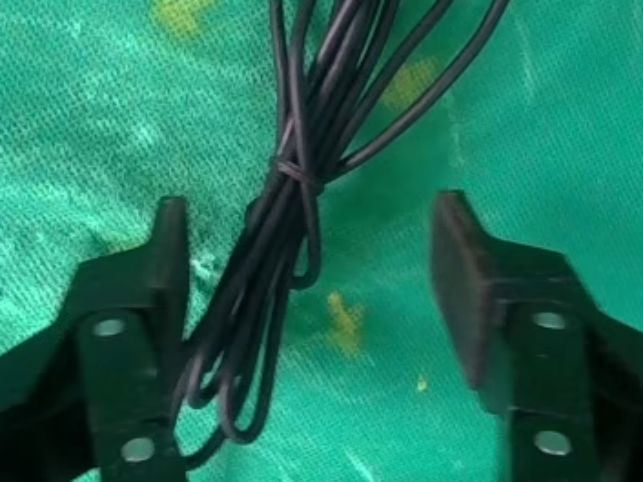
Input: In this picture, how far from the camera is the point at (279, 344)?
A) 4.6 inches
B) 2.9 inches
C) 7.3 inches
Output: C)
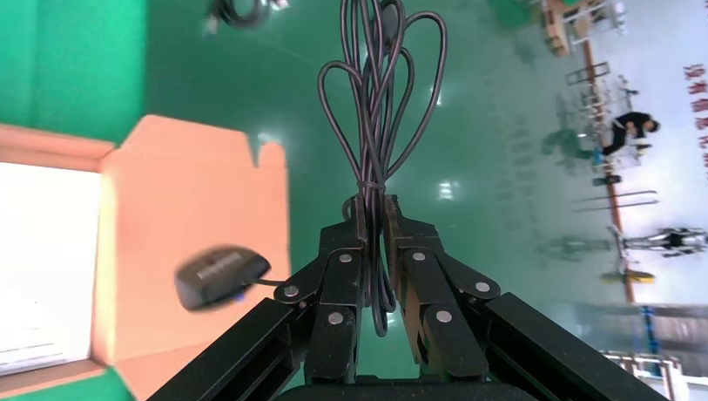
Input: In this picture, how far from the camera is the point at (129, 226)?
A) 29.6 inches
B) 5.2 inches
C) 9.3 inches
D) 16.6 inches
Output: D)
